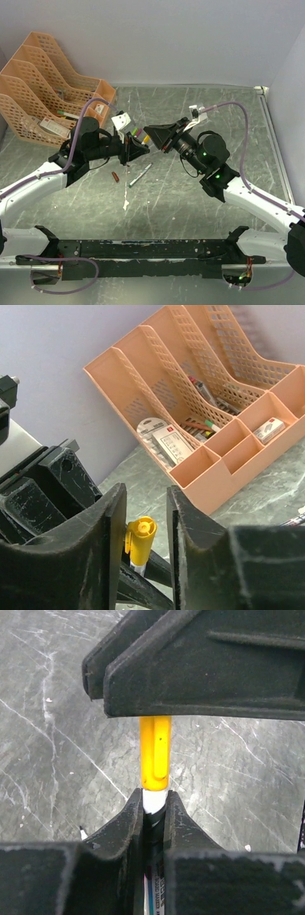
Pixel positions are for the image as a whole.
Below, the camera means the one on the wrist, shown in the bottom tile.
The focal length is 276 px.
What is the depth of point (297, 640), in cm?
8.2
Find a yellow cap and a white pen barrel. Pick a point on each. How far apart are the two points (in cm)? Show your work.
Yellow cap: pixel (155, 752), depth: about 9.6 cm
White pen barrel: pixel (155, 800), depth: about 10.9 cm
Difference across the image: about 1.9 cm
Depth difference = 10.9 - 9.6 = 1.3 cm
Total distance = sqrt(difference across the image^2 + depth difference^2) = sqrt(1.9^2 + 1.3^2) = 2.3 cm
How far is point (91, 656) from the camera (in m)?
0.091
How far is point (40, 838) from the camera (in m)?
0.342
